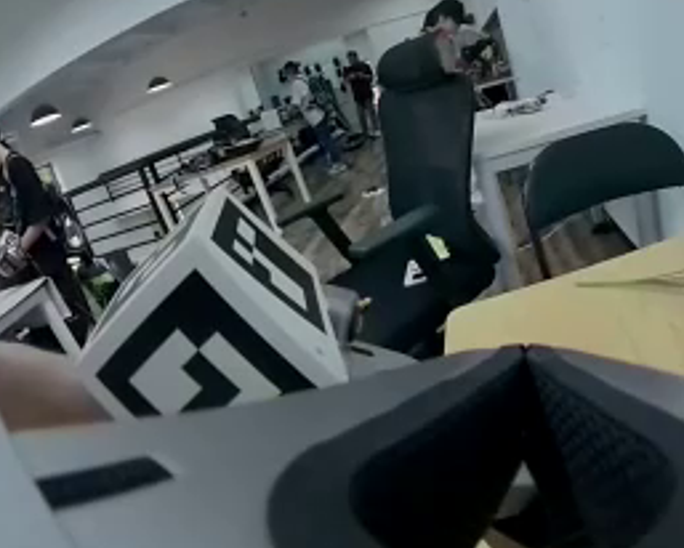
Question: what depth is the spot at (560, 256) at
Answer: 179.2 centimeters

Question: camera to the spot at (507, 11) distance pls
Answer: 236.6 centimeters

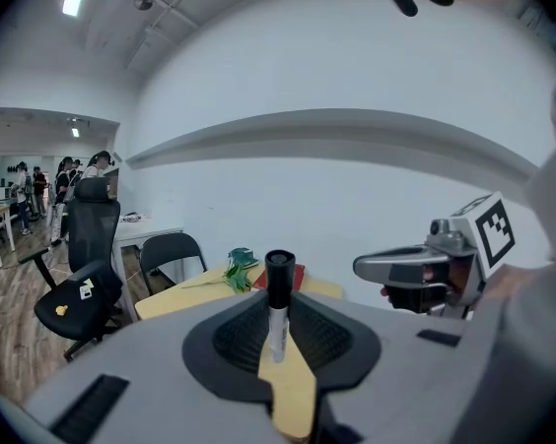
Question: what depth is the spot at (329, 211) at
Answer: 67.0 centimeters

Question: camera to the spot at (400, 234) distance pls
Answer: 54.2 centimeters

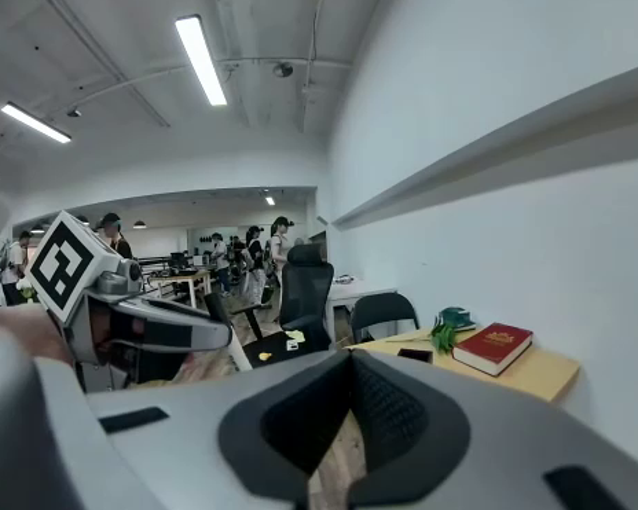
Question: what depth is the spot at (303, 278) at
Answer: 161.0 centimeters

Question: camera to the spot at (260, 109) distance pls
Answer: 295.4 centimeters

